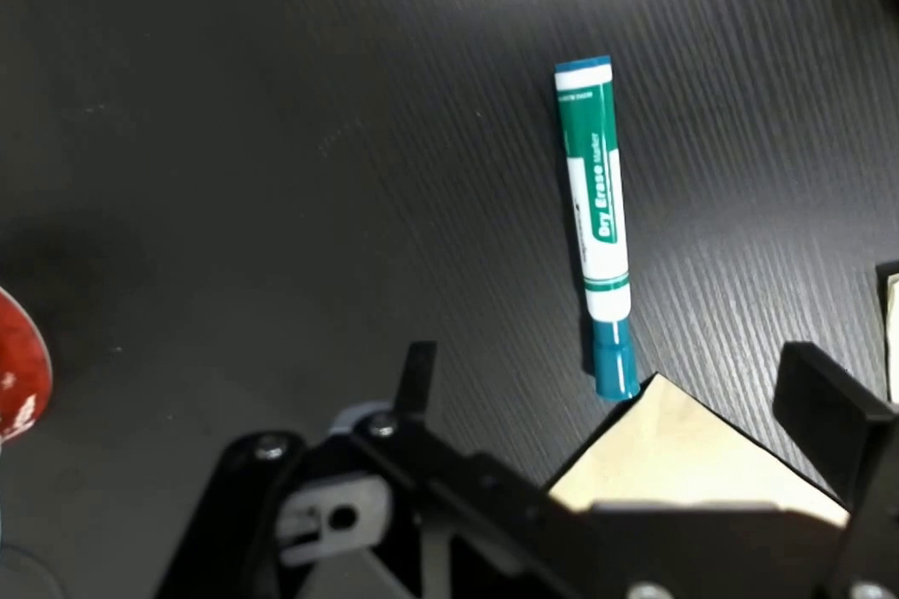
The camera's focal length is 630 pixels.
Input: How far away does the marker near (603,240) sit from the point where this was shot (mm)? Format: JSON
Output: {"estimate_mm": 234}
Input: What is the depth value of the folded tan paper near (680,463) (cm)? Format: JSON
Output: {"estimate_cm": 28.4}
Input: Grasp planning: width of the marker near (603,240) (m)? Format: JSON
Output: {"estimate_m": 0.018}
